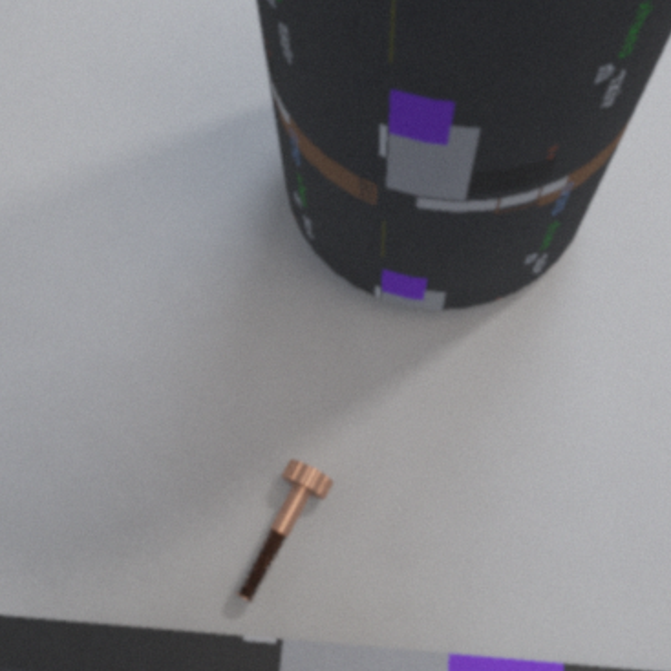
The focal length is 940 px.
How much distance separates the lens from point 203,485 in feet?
0.613

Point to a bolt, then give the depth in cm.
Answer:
(286, 520), 17.7 cm

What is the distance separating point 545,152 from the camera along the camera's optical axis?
5.47 inches

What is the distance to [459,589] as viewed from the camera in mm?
178

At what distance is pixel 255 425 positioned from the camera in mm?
191

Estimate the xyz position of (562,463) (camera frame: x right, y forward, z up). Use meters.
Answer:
(0.045, 0.186, -0.025)

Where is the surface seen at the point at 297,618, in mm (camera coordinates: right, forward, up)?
(-7, 178, -54)

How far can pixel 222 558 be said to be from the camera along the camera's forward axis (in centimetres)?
18.2

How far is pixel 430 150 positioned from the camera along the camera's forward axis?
136 millimetres

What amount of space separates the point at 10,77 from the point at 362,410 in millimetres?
115

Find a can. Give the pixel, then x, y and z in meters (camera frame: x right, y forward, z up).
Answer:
(467, 35), at (0.016, 0.112, 0.035)

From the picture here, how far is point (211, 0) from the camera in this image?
8.95 inches

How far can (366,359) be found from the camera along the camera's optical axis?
7.68 inches
